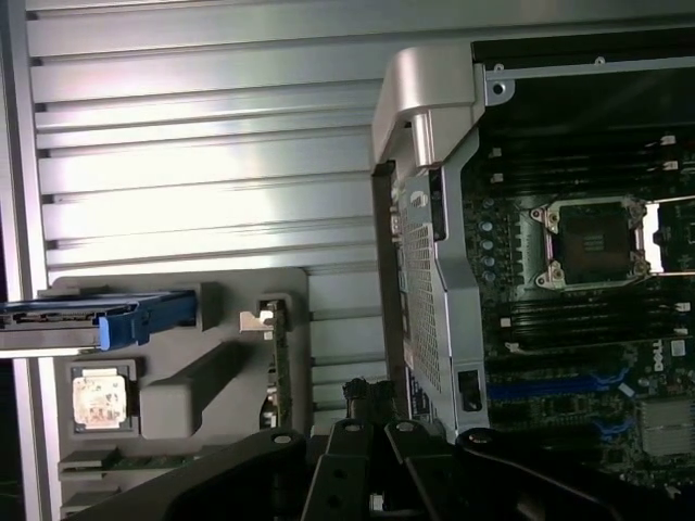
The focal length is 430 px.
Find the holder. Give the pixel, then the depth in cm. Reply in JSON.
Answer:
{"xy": [197, 381], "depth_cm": 24.4}

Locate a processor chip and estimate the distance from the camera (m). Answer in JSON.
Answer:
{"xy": [95, 396], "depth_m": 0.349}

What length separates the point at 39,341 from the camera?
0.217 m

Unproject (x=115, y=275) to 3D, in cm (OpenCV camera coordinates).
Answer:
(-20.0, 0.8, 36.8)

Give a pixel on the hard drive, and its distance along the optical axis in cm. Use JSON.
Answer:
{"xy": [109, 319], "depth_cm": 20.7}

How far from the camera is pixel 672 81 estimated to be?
25.2 centimetres

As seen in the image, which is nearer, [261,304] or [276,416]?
[276,416]

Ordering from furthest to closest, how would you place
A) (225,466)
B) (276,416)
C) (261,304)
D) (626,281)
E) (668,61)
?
1. (626,281)
2. (261,304)
3. (276,416)
4. (668,61)
5. (225,466)

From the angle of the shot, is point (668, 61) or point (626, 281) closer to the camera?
point (668, 61)

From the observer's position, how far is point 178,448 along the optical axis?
1.199 feet

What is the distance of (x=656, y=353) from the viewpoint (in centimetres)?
35.8

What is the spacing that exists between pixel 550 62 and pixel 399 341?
0.228 meters

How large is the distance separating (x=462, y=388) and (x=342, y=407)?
19.1 cm

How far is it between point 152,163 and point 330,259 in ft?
0.581

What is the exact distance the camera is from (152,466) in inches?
13.51

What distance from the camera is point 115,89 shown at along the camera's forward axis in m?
0.371

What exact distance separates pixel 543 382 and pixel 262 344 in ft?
0.787

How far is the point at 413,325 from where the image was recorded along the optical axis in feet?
0.996

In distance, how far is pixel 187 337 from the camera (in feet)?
1.202

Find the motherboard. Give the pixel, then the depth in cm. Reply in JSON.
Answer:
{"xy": [585, 271], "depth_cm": 35.5}

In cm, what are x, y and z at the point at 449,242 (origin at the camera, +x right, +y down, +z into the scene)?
(5.3, -1.2, 22.0)
